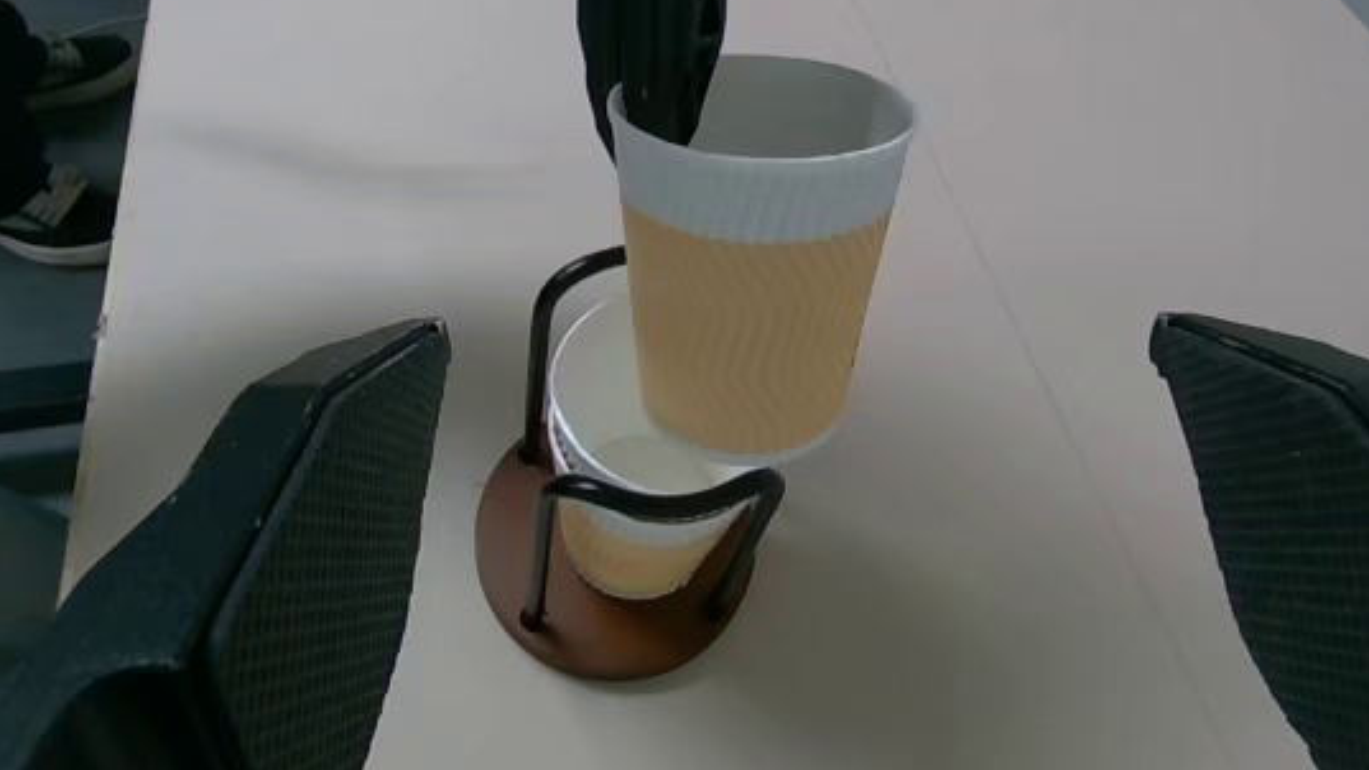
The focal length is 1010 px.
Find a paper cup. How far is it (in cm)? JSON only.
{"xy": [755, 225], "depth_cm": 21.8}
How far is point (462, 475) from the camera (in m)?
0.38
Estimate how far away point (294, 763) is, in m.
0.07
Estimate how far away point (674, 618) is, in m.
0.35
